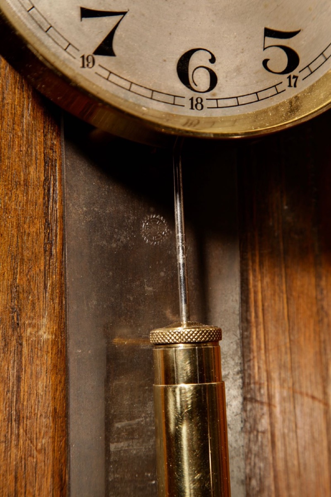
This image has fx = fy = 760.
**Question:** Of the spot at (236, 54) and the spot at (291, 191), is the latter farther from the camera?
**Answer:** yep

**Question:** Need depth of the pendulum rod at (180, 235) from the camera. Answer in centimeters.
**Answer:** around 39.2 cm

**Question:** Distance of the spot at (322, 328) from the lens? Answer in centimeters.
**Answer:** around 44.1 cm

**Question:** Compute the depth of the spot at (126, 355) in camera coordinates. Answer in centimeters.
**Answer:** around 39.6 cm

**Question:** The pendulum rod at (180, 235) to the spot at (322, 328), how far? Answer in centimeters.
**Answer:** around 11.0 cm

